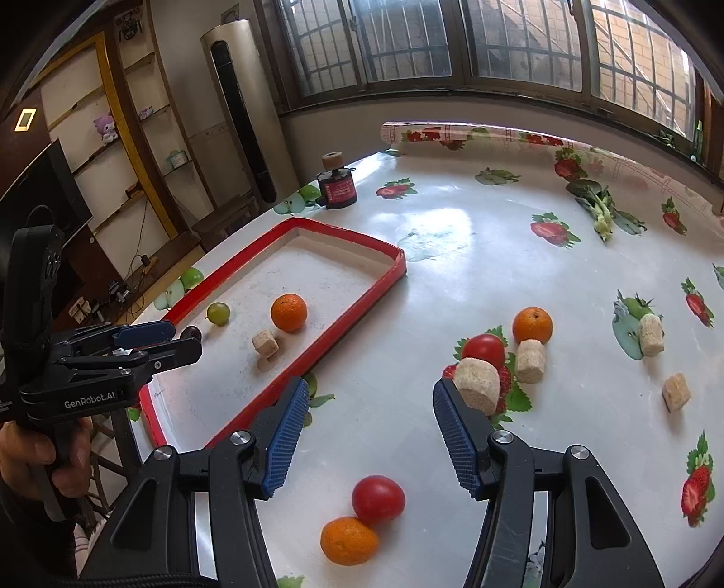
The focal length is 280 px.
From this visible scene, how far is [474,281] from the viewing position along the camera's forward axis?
273 mm

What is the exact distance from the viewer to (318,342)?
21.9cm

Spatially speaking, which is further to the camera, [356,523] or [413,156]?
[413,156]

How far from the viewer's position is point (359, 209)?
0.427 meters

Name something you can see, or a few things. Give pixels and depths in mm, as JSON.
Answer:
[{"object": "small orange", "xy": [349, 540], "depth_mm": 116}, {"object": "beige chunk", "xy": [477, 391], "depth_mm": 167}, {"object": "tray", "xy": [353, 311], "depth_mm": 241}, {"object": "red tomato", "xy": [378, 500], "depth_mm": 134}]

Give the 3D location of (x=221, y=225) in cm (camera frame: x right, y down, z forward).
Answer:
(-84.4, -49.3, 138.0)

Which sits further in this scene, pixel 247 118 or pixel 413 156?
pixel 247 118

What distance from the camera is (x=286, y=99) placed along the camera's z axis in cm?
157.7

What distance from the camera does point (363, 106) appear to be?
4.361ft

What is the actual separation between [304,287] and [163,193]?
1.963m

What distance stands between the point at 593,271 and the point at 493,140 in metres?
0.330

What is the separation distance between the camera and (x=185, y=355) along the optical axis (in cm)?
15.8

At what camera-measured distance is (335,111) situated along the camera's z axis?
4.784 feet

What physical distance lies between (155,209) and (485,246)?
2.144 meters

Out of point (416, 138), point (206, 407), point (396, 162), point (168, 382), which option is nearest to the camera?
point (206, 407)

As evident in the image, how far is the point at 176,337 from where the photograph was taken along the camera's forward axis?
0.298 m

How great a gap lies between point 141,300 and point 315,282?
5.548ft

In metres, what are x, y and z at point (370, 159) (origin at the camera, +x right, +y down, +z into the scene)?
(0.003, -0.347, 0.571)
